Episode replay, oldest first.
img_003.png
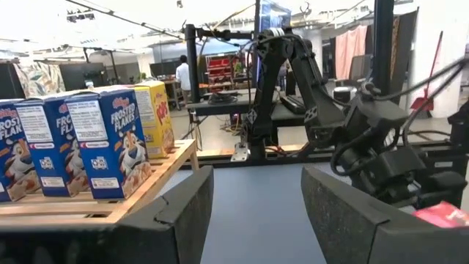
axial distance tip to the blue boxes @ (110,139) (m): 0.139
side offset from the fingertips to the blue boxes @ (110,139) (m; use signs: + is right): -0.146
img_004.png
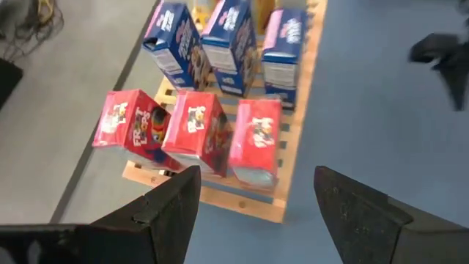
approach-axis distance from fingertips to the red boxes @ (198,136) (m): 0.125
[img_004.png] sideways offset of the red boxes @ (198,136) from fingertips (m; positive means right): -0.049
